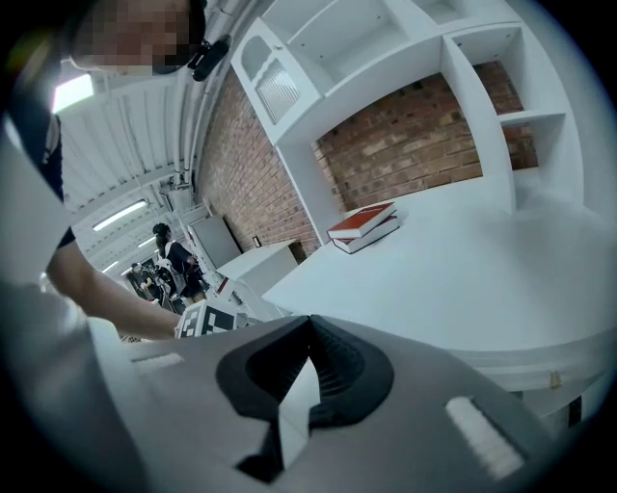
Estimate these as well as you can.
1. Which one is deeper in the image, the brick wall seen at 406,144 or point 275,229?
point 275,229
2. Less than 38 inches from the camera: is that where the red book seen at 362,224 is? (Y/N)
Y
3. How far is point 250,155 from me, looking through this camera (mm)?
approximately 1143 millimeters
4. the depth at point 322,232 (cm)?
approximately 66.8 centimeters
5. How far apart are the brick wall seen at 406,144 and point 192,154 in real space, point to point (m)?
approximately 2.608 meters
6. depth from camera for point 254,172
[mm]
approximately 1215 millimeters
